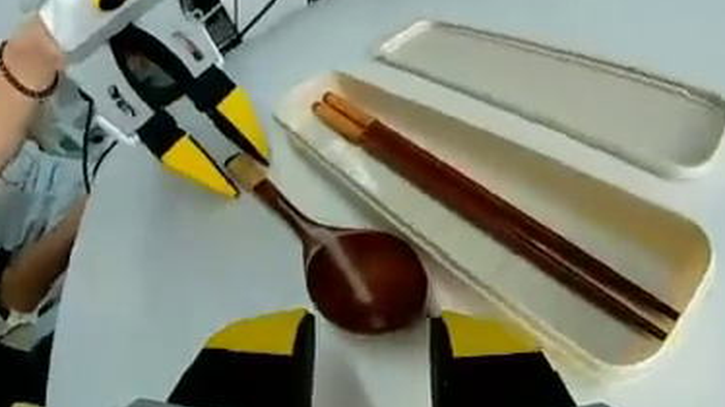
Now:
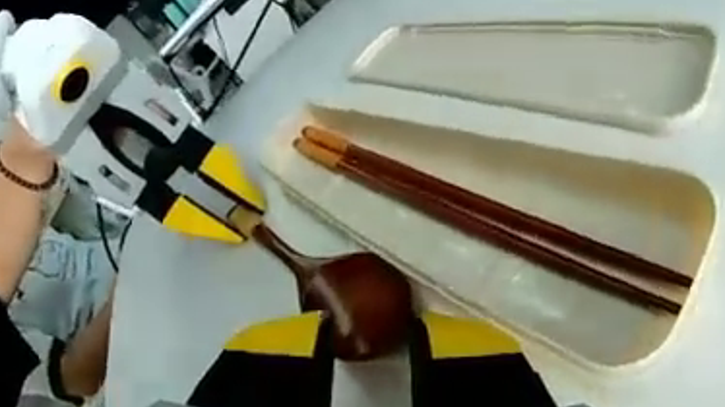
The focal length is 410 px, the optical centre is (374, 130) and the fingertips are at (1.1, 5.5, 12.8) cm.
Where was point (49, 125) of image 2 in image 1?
[76, 30]
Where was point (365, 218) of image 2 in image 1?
[379, 190]
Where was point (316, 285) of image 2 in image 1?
[331, 253]
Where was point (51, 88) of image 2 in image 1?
out of view
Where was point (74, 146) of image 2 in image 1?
[88, 59]
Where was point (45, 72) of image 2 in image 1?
out of view
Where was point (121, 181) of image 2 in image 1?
[127, 105]
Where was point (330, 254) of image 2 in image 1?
[342, 225]
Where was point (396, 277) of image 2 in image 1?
[413, 261]
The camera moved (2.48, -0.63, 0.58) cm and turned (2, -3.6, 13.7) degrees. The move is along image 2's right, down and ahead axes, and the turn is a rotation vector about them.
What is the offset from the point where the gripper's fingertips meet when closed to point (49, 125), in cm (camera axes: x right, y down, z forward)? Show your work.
Same point in image 1: (76, 30)
Lens distortion: too large to triangulate
Estimated depth ≈ 17.3 cm
Right of the camera ≈ -17.8 cm
Down from the camera ≈ -0.3 cm
From the fingertips = (right, down, depth) - fingertips = (-17.8, -0.3, 17.3) - (1.1, 5.5, 12.8) = (-18.9, -5.8, 4.5) cm
Would the fingertips close on that exact spot? no
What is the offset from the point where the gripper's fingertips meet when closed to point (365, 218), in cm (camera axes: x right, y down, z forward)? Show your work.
Same point in image 1: (379, 190)
Lens distortion: small
Corrected for the turn = (379, 190) rotated by (-2, 3.6, -13.7) degrees = (421, 199)
Disparity in x = 421 - 365 = 56 px
Pixels from centre = 421 - 374 = 47 px
Depth = (focal length * move right - pixels from centre * move ahead) / disparity = (410 * 2.48 - 47 * 0.58) / 56 = (1016.8 - 27.26) / 56 = 989.54 / 56 = 17.7 cm
Right of the camera = (x - centre x) * depth / focal length = (365 - 374) * 17.7 / 410 = -0.4 cm
Down from the camera = (y - centre y) * depth / focal length = (218 - 130) * 17.7 / 410 = 3.8 cm
From the fingertips = (right, down, depth) - fingertips = (-0.4, 3.8, 17.7) - (1.1, 5.5, 12.8) = (-1.5, -1.7, 4.9) cm
Would the fingertips close on that exact spot? no
